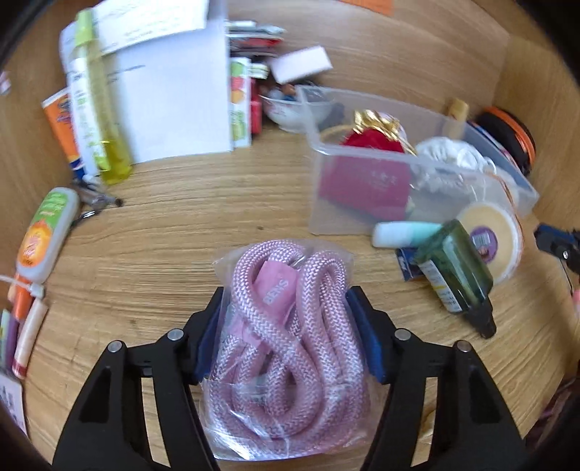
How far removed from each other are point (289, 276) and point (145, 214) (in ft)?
0.481

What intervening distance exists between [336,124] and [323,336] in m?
0.245

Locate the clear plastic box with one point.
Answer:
[315, 170]

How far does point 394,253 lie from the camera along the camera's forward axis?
0.515 feet

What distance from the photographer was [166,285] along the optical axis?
0.420 feet

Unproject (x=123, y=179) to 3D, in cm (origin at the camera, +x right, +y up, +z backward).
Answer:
(-19.4, 6.3, -20.1)

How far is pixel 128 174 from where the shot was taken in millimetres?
204

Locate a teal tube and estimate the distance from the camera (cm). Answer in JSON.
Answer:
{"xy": [402, 234], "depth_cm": 14.5}

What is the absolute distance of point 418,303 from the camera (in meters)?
0.130

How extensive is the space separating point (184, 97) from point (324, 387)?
264 mm

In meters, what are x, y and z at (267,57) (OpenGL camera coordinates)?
(-0.025, 0.198, -0.190)

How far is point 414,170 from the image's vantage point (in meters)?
0.113

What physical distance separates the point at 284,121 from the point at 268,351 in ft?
0.849

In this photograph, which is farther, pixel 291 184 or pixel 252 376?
pixel 291 184

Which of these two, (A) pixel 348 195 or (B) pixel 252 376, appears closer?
(B) pixel 252 376

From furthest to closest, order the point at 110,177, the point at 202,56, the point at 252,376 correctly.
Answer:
the point at 110,177 → the point at 202,56 → the point at 252,376

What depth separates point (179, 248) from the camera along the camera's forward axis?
0.148 meters

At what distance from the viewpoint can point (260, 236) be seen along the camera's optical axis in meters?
0.161

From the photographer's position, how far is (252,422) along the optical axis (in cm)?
6.4
